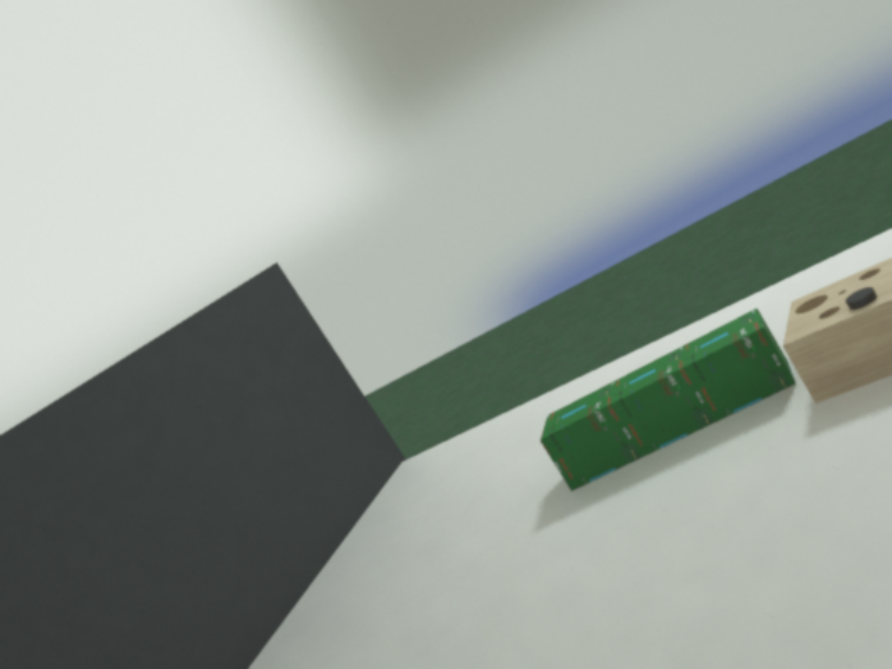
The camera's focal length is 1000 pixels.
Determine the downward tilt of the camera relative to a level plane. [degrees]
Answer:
8°
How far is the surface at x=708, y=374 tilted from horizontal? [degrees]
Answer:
90°
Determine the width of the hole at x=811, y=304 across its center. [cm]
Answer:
2.8 centimeters
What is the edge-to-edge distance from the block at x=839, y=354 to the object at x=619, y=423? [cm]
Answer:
1.9 centimeters
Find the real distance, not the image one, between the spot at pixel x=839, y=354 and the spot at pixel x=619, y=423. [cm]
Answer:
19.4 centimeters
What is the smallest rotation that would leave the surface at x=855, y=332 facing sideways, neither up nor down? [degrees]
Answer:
0°
